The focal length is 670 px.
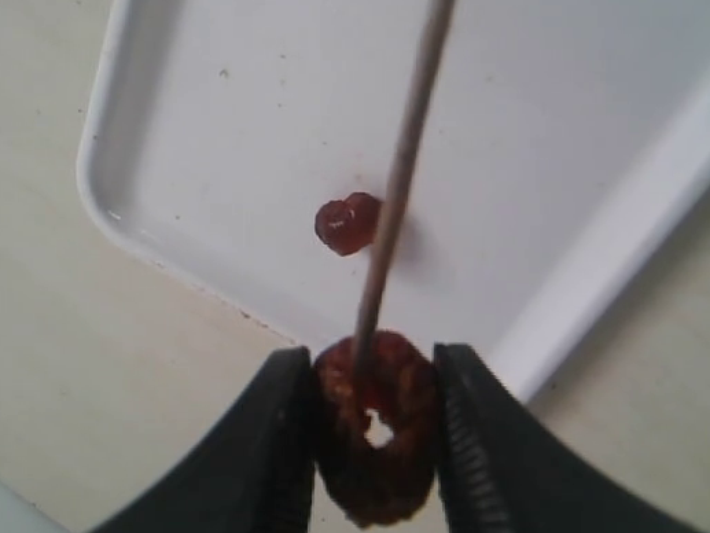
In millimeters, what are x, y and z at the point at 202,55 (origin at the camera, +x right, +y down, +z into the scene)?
(-53, -74, 233)

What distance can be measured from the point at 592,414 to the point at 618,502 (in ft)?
0.64

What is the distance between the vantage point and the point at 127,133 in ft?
0.84

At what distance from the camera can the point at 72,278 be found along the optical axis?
30.5cm

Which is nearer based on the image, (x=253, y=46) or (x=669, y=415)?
(x=253, y=46)

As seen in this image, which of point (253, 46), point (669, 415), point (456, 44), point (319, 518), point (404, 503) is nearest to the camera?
point (404, 503)

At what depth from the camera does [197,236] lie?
27.1cm

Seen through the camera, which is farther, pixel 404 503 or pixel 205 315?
pixel 205 315

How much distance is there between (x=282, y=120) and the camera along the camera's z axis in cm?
23.5

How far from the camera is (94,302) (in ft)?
1.01

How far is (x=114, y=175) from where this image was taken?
266 mm

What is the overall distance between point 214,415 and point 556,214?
0.18 metres

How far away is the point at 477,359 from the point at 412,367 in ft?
0.04

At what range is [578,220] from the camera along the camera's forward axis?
22.0 cm

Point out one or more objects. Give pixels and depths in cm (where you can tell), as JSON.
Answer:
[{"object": "dark red date", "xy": [378, 433]}, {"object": "small date", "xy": [346, 224], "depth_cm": 22.6}, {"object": "tray", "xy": [570, 83], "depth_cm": 20.0}, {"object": "skewer", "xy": [415, 124], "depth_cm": 21.7}]

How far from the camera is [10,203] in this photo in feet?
0.97

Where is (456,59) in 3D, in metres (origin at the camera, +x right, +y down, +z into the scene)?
(0.032, -0.064, 0.207)

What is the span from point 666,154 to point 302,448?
151mm
